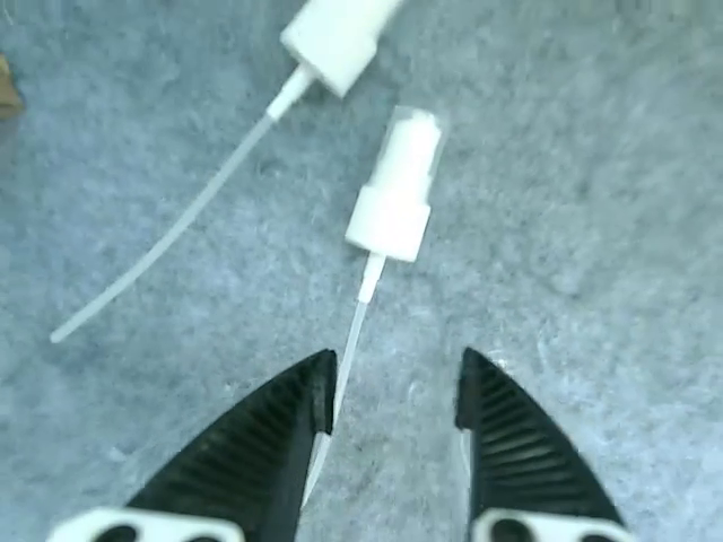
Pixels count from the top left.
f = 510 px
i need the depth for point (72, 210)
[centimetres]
16.5
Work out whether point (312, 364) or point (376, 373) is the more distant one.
point (376, 373)
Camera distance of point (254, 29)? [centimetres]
15.2
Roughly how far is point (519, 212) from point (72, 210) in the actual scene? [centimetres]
14.4
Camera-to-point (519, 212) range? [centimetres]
16.5
